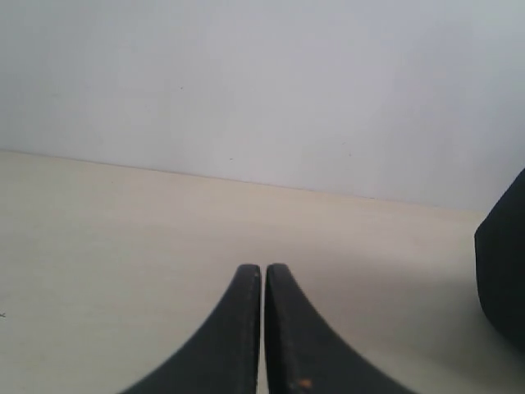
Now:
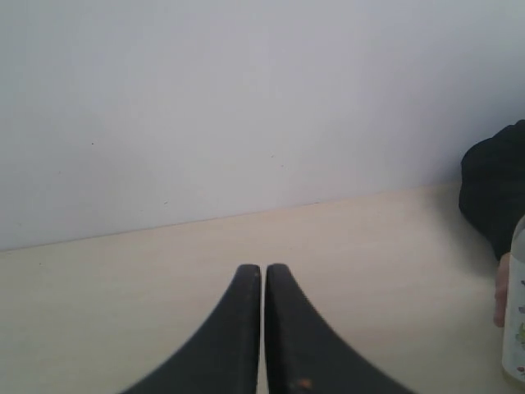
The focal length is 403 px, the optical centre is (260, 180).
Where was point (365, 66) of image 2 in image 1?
[464, 86]
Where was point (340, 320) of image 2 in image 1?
[365, 325]
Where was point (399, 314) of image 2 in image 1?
[422, 337]
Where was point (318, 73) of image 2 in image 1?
[414, 81]
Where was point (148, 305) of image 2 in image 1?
[200, 255]
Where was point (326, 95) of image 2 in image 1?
[415, 104]
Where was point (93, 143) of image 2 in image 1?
[183, 93]
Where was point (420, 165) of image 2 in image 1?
[487, 196]
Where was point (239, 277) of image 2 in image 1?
on the gripper
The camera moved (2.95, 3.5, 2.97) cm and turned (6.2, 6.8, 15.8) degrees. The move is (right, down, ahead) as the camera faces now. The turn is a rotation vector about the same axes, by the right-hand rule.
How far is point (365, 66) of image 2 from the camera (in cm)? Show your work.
Same point in image 1: (464, 86)
Lens distortion: small
With the camera's turn undone = (464, 86) rotated by (-6.2, -6.8, -15.8) degrees = (379, 92)
Shift in y = 92 - 66 = 26 px
Pixels from centre = 92 - 180 = -88 px
Depth = (focal length * move down - pixels from centre * move ahead) / shift = (403 * 3.5 - (-88) * 2.97) / 26 = (1410.5 - (-261.36)) / 26 = 1671.86 / 26 = 64.3 cm
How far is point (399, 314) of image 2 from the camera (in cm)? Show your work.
Same point in image 1: (422, 337)
Lens distortion: small
With the camera's turn undone = (422, 337) rotated by (-6.2, -6.8, -15.8) degrees = (416, 336)
Shift in y = 336 - 314 = 22 px
Pixels from centre = 336 - 180 = 156 px
Depth = (focal length * move down - pixels from centre * move ahead) / shift = (403 * 3.5 - 156 * 2.97) / 22 = (1410.5 - 463.32) / 22 = 947.18 / 22 = 43.1 cm
